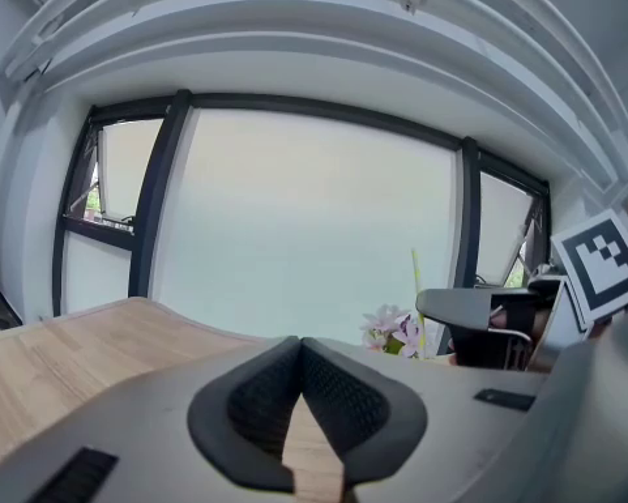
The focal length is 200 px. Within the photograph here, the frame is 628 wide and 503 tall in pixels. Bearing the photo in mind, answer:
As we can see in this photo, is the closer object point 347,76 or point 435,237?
point 347,76

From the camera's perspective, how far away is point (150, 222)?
787 millimetres

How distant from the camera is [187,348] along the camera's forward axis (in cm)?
39.0

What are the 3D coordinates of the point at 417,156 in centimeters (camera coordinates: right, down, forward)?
(56.9, -50.7, 94.3)

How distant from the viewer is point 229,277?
88.5 cm

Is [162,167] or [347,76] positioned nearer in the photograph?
[347,76]

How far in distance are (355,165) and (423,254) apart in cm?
56.5

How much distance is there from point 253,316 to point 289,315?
6.68 inches

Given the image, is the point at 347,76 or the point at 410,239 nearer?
the point at 347,76

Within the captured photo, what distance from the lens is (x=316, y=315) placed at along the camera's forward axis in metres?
0.917

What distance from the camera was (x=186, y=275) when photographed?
87.0 cm

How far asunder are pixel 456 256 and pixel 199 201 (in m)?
1.359

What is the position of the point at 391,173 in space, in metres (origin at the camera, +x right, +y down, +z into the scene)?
(0.398, -0.394, 0.932)

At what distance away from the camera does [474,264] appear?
2.883 ft

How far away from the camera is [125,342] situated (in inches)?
12.15

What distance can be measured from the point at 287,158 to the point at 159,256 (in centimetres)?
84.1

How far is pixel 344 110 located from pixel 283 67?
0.364 meters

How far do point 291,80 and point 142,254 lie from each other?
3.636 feet

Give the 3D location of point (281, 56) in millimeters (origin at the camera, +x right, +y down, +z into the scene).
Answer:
(-116, -785, 575)

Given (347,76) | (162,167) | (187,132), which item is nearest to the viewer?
(347,76)

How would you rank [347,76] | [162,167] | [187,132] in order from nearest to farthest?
1. [347,76]
2. [162,167]
3. [187,132]

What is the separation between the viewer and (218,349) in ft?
1.411

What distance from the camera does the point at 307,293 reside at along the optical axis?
2.990 ft
